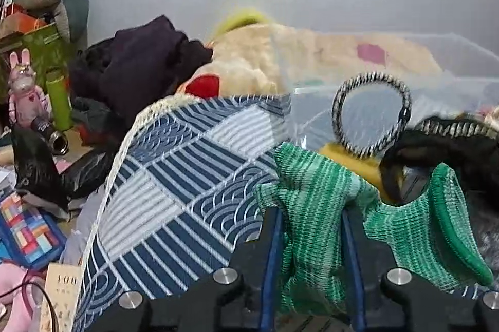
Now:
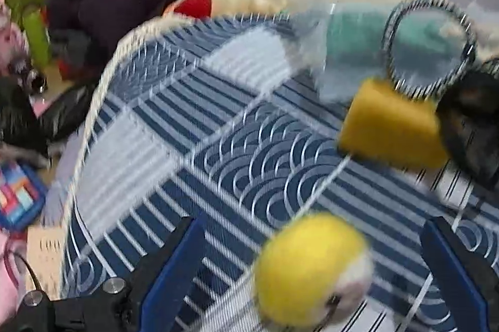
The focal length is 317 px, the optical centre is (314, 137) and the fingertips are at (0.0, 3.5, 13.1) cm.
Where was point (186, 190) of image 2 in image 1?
[186, 228]
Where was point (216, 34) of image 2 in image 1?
[217, 112]
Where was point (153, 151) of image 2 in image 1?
[163, 200]
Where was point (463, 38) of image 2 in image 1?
[401, 103]
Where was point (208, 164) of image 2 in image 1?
[204, 210]
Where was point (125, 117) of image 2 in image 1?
[141, 174]
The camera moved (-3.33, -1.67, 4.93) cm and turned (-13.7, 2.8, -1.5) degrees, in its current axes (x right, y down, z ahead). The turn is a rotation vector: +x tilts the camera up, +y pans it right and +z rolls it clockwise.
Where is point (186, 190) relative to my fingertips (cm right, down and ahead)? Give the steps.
In image 1: (186, 228)
Lens distortion: too large to triangulate
Estimated depth: about 16.4 cm
Right of the camera: about -7.1 cm
Down from the camera: about 2.9 cm
From the fingertips = (right, down, depth) - fingertips = (-7.1, 2.9, 16.4) - (0.0, 3.5, 13.1) = (-7.1, -0.6, 3.3) cm
Between the fingers? no
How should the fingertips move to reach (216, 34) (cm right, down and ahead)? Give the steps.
In image 1: (217, 112)
Lens distortion: too large to triangulate
Estimated depth: about 27.9 cm
Right of the camera: about -9.3 cm
Down from the camera: about -9.8 cm
From the fingertips = (right, down, depth) - fingertips = (-9.3, -9.8, 27.9) - (0.0, 3.5, 13.1) = (-9.3, -13.3, 14.8) cm
Between the fingers? no
